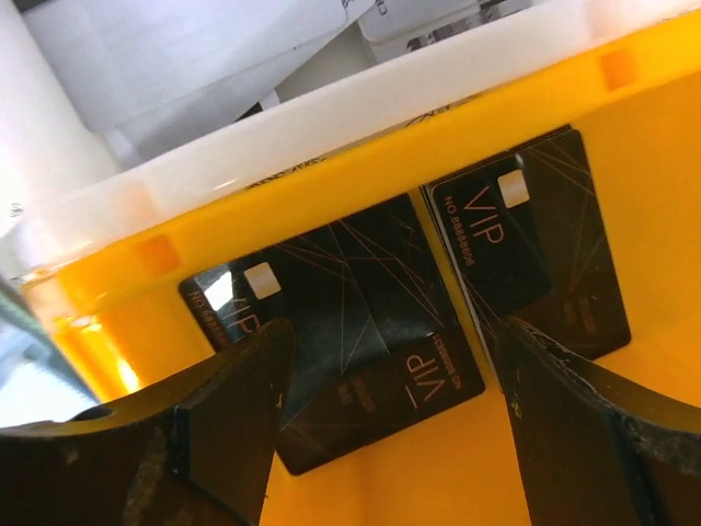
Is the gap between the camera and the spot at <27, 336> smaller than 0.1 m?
No.
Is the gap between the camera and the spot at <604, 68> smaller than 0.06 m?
No.
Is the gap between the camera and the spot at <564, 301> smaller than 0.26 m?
Yes.
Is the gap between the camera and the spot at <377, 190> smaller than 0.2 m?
Yes.
